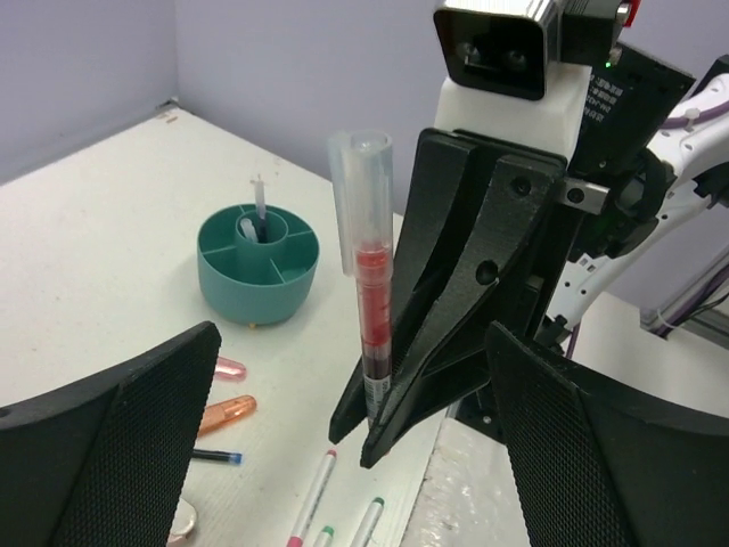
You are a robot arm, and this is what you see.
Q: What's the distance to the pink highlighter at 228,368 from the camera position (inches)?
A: 20.3
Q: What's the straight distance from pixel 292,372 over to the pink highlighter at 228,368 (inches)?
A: 3.0
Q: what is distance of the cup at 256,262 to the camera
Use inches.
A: 20.9
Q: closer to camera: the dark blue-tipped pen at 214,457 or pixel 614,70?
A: pixel 614,70
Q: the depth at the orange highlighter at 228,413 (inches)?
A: 18.8
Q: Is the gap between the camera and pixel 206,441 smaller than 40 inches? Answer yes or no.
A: yes
